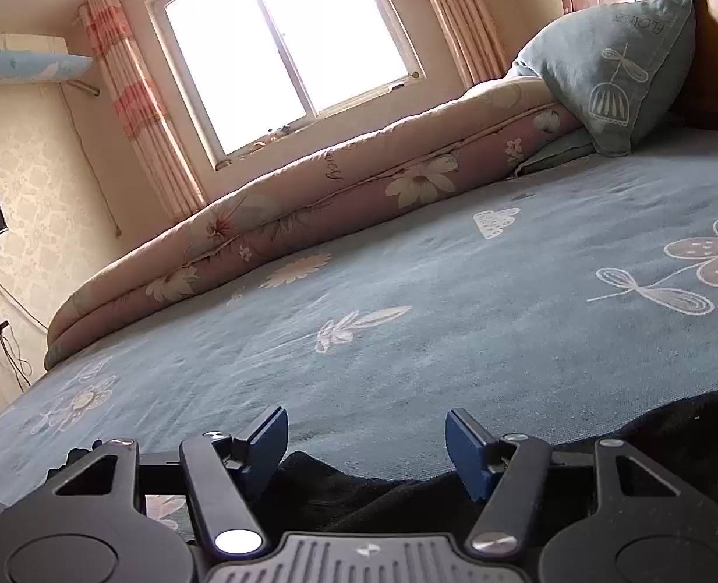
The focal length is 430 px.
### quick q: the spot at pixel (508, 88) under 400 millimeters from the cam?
no

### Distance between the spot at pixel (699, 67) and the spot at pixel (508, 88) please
The distance of the spot at pixel (699, 67) from the spot at pixel (508, 88) is about 435 millimeters.

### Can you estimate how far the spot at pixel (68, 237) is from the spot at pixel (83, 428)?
In the real scene, the spot at pixel (83, 428) and the spot at pixel (68, 237) are separated by 2085 millimeters, point to point.

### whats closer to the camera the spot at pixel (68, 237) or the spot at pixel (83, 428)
Of the spot at pixel (68, 237) and the spot at pixel (83, 428), the camera is closer to the spot at pixel (83, 428).

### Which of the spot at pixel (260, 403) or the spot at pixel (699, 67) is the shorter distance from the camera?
In this photo, of the spot at pixel (260, 403) and the spot at pixel (699, 67), the one closer to the camera is the spot at pixel (260, 403).

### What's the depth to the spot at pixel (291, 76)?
The spot at pixel (291, 76) appears at a camera distance of 2403 millimeters.

